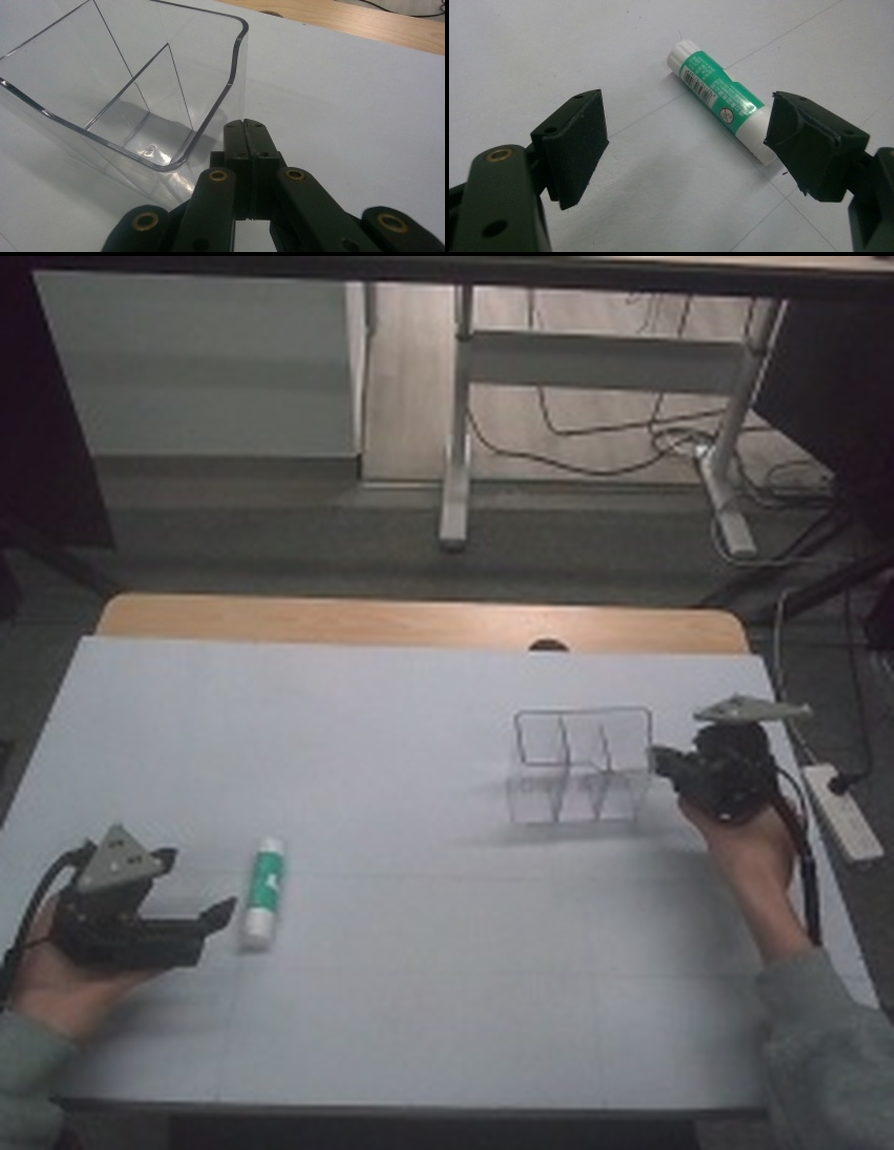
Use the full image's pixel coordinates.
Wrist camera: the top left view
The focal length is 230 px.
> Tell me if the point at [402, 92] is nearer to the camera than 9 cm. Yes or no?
No
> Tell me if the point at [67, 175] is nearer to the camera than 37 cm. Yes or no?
Yes
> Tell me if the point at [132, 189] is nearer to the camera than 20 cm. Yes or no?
Yes
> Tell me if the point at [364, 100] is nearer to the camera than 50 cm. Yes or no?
Yes
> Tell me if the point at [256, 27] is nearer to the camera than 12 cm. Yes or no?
No
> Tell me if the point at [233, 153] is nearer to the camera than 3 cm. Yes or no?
No
